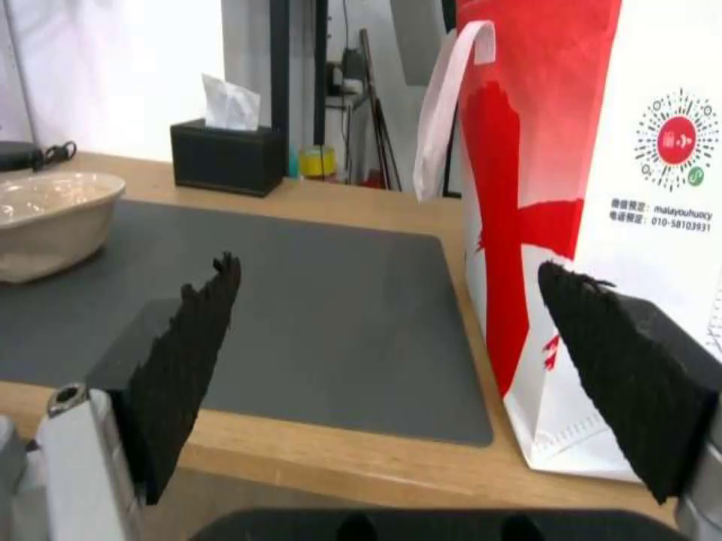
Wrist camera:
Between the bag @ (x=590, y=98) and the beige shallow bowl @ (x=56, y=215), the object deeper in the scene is the beige shallow bowl.
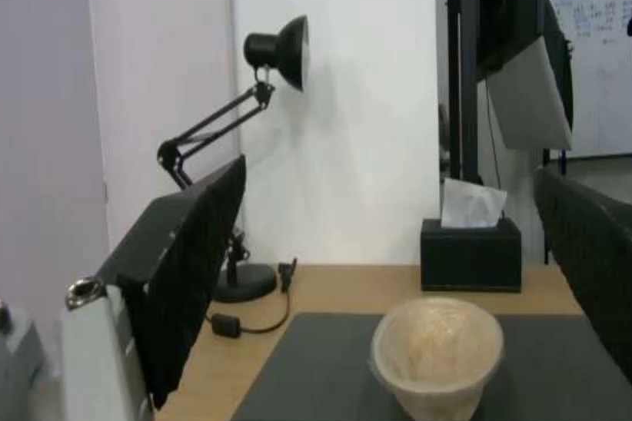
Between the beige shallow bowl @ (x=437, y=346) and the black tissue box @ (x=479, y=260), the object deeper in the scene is the black tissue box.
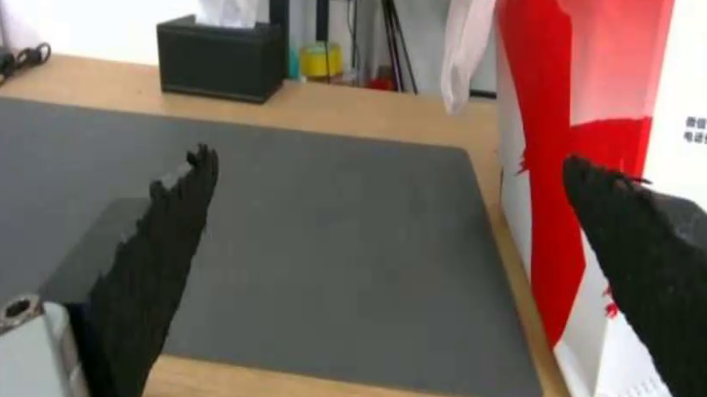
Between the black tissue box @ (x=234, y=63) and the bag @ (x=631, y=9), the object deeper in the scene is the black tissue box.
